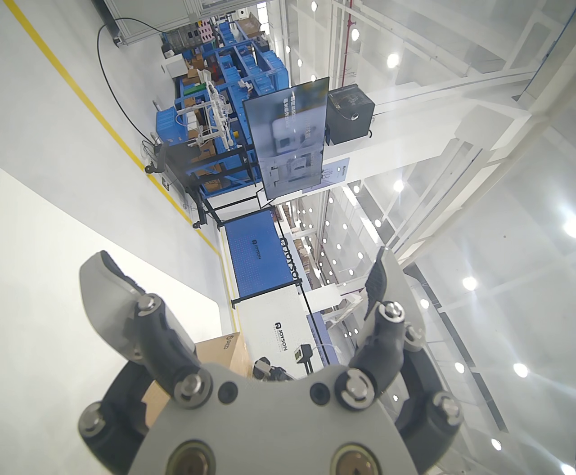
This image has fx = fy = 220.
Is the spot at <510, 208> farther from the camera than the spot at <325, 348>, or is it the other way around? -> The spot at <510, 208>.
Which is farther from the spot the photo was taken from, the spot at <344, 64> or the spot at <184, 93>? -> The spot at <344, 64>.
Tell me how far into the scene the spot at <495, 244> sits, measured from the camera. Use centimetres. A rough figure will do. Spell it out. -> Four hundred thirteen centimetres.
